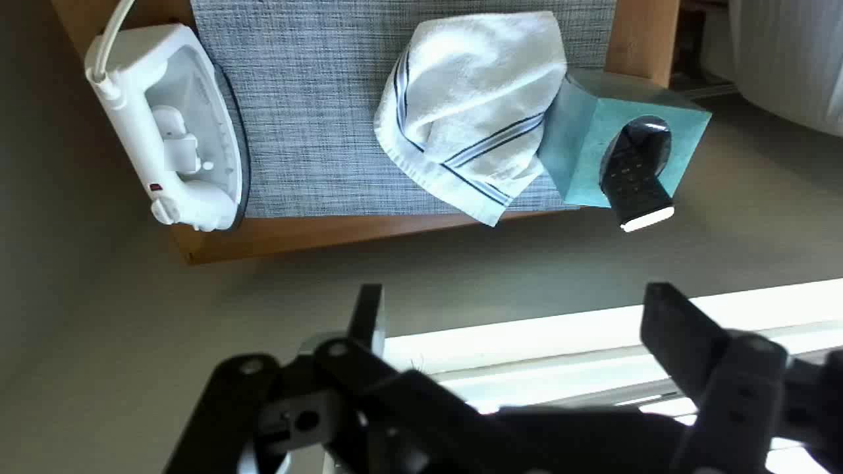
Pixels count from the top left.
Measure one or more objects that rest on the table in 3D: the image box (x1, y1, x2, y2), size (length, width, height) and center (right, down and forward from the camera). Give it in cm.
- teal tissue box: [537, 69, 711, 207], [11.9, 11.3, 13.6], [20.1, -11.5, 52.5] cm
- white striped towel: [374, 12, 566, 226], [25.1, 19.1, 5.3], [4.7, -12.9, 55.7] cm

